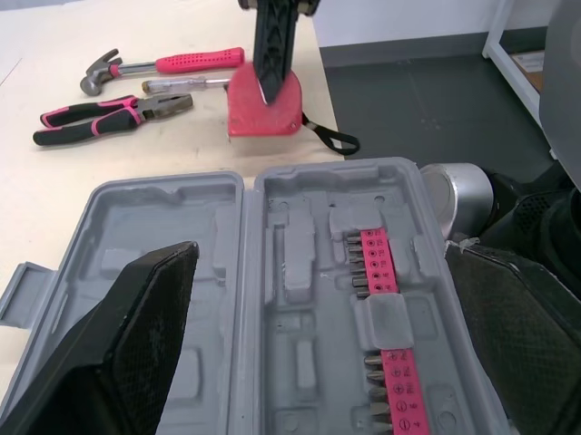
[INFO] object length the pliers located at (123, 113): 5.9 inches.
